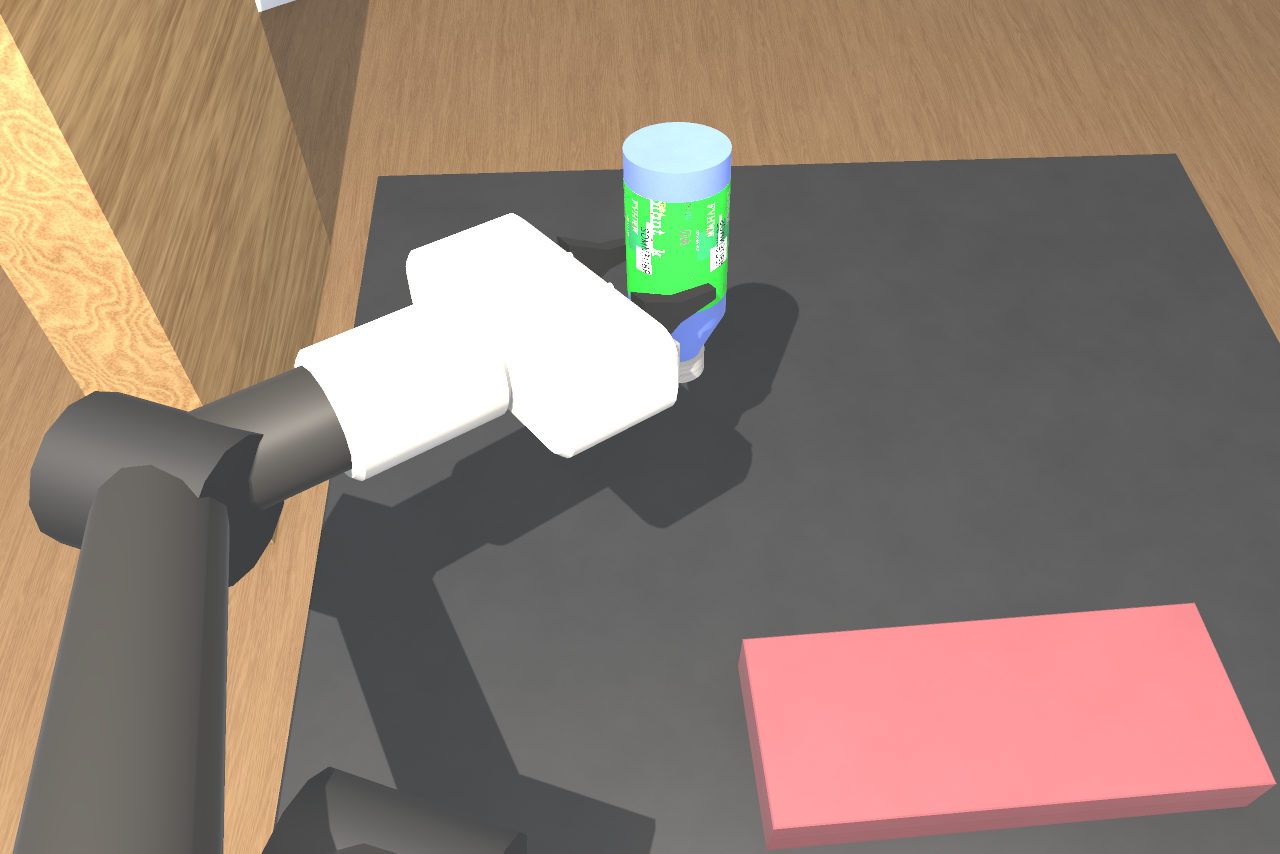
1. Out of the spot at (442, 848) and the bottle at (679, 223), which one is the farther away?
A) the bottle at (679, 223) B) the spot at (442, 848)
A
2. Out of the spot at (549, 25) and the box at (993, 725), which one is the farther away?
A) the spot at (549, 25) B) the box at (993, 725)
A
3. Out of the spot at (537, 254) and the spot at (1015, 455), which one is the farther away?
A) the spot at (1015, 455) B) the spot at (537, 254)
A
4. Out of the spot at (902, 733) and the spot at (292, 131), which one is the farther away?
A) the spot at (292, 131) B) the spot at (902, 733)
A
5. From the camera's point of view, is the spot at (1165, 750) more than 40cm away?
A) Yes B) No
A
